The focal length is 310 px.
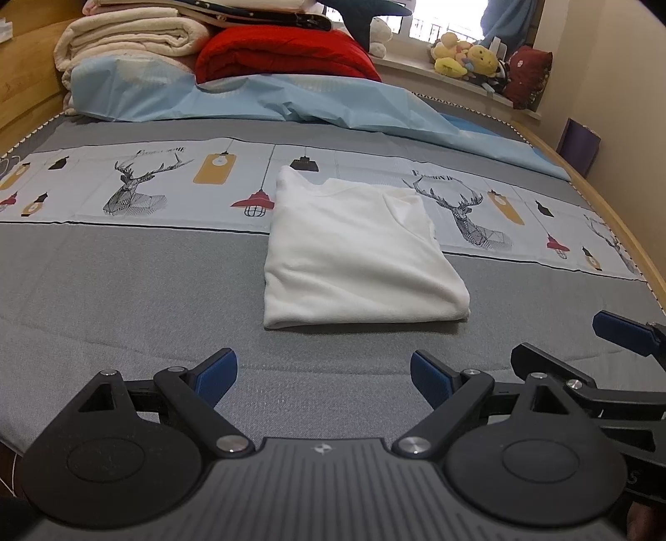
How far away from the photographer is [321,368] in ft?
0.977

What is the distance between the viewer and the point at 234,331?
31.4 cm

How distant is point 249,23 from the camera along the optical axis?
2.323 ft

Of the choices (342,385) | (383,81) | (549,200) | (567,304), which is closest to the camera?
(342,385)

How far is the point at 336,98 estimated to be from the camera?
0.762 metres

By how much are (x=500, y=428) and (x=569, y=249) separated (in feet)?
2.331

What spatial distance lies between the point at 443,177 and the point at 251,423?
24.59 inches

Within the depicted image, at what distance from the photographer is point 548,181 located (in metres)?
0.824

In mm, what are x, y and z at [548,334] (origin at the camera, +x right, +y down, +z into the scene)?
(326, 83, 364)

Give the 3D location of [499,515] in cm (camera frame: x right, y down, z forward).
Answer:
(3.0, 4.1, 3.5)

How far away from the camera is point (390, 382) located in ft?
0.970

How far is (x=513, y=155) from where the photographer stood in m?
0.845

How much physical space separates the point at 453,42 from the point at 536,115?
58.9 cm

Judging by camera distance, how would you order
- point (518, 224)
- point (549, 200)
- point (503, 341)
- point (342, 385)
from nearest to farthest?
point (342, 385), point (503, 341), point (518, 224), point (549, 200)

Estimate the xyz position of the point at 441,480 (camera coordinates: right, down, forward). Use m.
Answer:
(0.022, 0.039, 0.048)

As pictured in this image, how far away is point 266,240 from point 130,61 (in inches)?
31.14

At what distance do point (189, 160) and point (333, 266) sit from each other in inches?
16.60

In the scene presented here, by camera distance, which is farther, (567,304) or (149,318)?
(567,304)

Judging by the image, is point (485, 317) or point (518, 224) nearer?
point (485, 317)

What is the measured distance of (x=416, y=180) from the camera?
609mm

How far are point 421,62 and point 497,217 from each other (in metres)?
1.356

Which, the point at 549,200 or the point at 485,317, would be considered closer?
the point at 485,317

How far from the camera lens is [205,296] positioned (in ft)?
1.109
